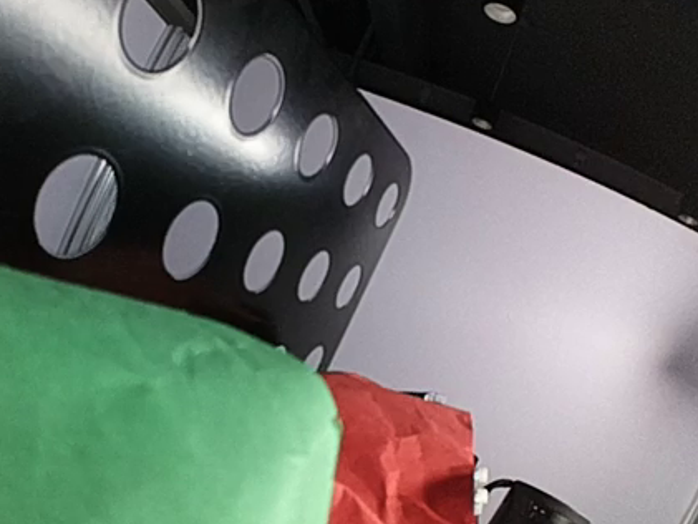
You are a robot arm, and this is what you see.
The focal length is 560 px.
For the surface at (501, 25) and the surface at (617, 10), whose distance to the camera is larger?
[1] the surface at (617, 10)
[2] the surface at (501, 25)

[2] the surface at (501, 25)

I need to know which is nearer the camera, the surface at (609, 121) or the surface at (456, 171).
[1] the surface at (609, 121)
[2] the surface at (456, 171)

[2] the surface at (456, 171)

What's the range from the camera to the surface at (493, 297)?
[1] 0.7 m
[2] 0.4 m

[1] 0.7 m

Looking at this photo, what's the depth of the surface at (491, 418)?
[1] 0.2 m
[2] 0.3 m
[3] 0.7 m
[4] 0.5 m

[3] 0.7 m

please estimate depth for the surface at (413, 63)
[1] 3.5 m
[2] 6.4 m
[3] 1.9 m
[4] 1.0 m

[1] 3.5 m

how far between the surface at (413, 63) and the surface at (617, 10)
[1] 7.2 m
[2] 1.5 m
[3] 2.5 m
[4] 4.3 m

[2] 1.5 m

